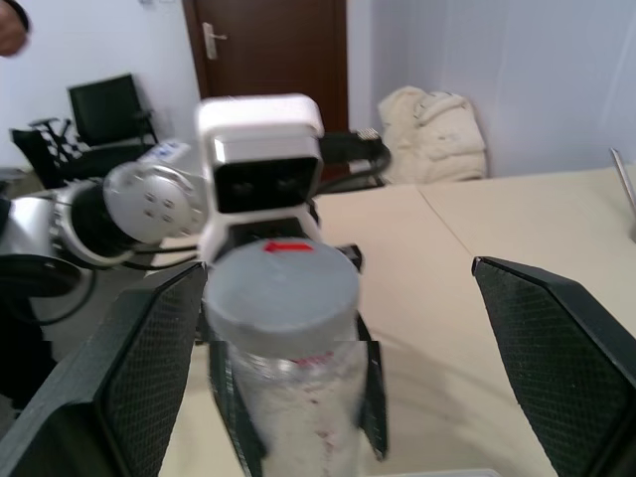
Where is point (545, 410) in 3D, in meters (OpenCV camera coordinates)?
(0.044, 0.033, 0.073)

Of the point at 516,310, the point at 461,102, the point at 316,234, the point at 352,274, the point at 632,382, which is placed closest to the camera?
the point at 632,382

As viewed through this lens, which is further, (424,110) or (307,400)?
(424,110)

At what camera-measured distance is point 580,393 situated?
0.064m

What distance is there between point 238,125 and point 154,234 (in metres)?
0.135

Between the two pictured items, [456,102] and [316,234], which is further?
[456,102]

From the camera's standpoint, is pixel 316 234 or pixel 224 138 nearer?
pixel 224 138

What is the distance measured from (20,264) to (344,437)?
0.249 metres

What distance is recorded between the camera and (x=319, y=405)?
116 mm

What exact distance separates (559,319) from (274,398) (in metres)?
0.076

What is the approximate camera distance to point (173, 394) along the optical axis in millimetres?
77

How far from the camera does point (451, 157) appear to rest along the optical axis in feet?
3.394

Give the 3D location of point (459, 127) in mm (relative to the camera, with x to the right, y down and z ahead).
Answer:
(396, -294, 1048)

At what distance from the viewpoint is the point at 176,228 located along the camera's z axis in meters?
0.242

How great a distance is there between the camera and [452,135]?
1040 millimetres

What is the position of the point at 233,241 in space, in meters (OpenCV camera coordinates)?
(-0.034, 0.002, 0.171)

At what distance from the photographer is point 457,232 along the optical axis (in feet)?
1.732

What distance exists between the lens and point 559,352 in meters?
0.069

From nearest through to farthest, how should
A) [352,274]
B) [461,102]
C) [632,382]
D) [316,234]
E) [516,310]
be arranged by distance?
[632,382]
[516,310]
[352,274]
[316,234]
[461,102]

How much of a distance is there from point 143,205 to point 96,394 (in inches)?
7.72

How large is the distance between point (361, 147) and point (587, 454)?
0.427 feet

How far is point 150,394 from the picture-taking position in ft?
0.219

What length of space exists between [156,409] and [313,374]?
0.151 ft
